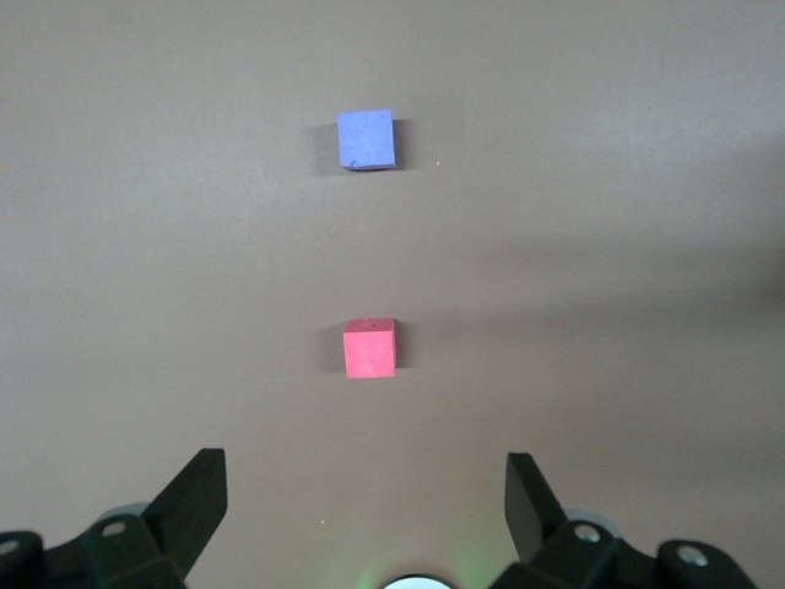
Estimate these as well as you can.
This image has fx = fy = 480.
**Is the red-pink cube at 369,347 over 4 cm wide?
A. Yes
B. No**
A.

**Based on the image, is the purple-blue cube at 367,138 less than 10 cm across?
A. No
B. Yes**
B.

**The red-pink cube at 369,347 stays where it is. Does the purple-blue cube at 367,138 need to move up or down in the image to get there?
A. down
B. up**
A.

